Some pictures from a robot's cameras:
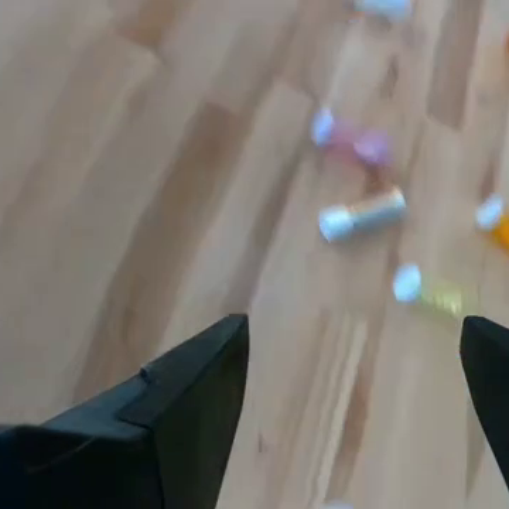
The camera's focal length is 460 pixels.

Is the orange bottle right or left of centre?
Right
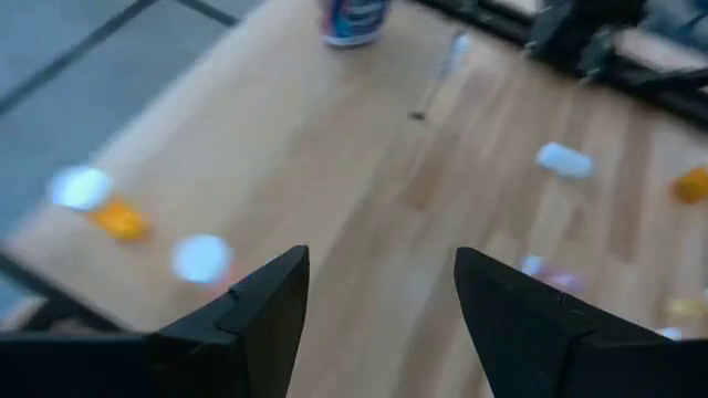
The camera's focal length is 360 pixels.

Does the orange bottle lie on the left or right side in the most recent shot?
Left
